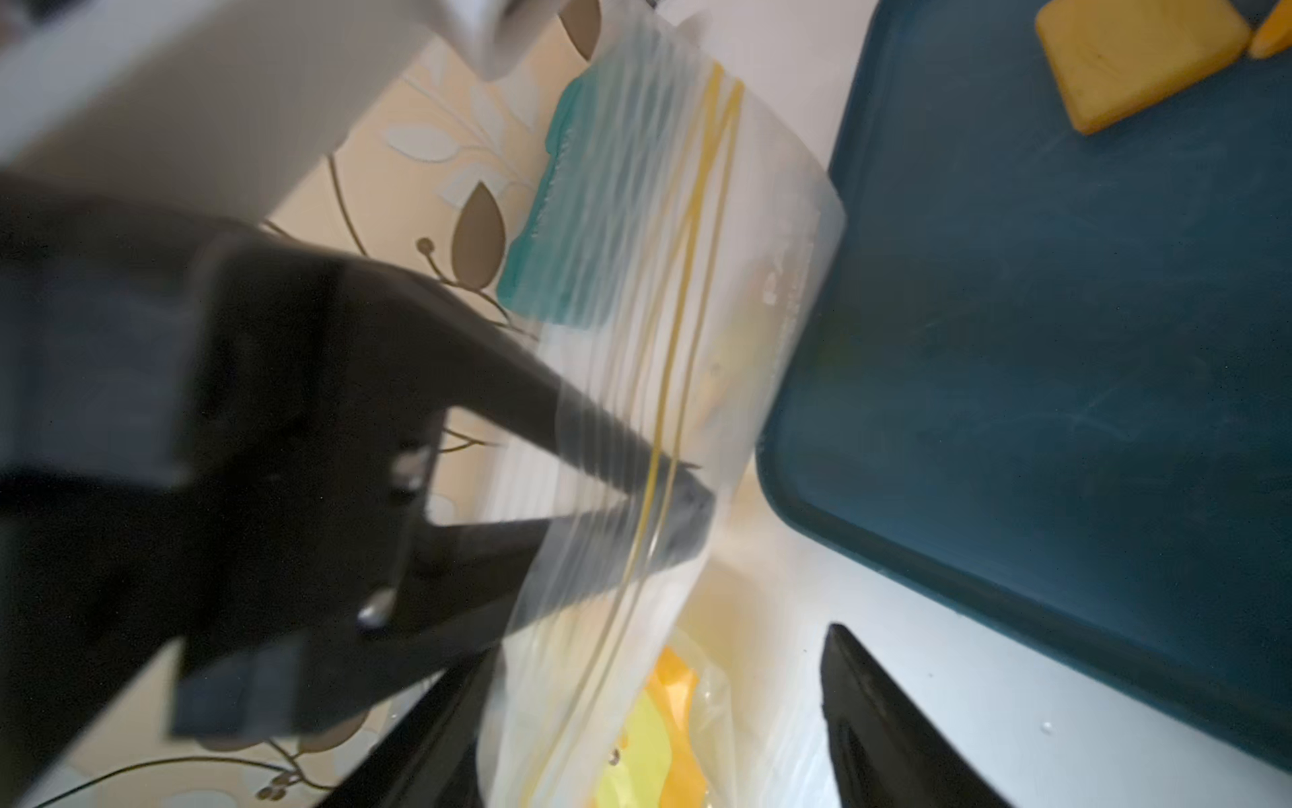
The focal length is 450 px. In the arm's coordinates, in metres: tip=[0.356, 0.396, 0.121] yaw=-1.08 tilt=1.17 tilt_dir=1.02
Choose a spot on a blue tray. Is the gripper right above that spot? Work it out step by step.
Blue tray: pixel (1048, 351)
Going straight down, the gripper lands at: (659, 654)
Gap right in the picture ≈ 0.068 m
Gap up in the picture ≈ 0.078 m
Picture right, in the arm's axes = (cos(yaw), sin(yaw)) = (cos(-1.08), sin(-1.08)) = (0.471, -0.882)
Picture up, in the arm's axes = (-sin(yaw), cos(yaw)) = (0.882, 0.471)
Move = gap right · picture right + gap up · picture up = 0.068 · (0.471, -0.882) + 0.078 · (0.882, 0.471) = (0.101, -0.023) m
Target = tip + move = (0.356, 0.396) + (0.101, -0.023) = (0.457, 0.373) m
Length of the move = √(0.101² + (-0.023)²) = 0.104 m
Lined up (within 0.02 m)? 0.104 ≥ 0.02, so no
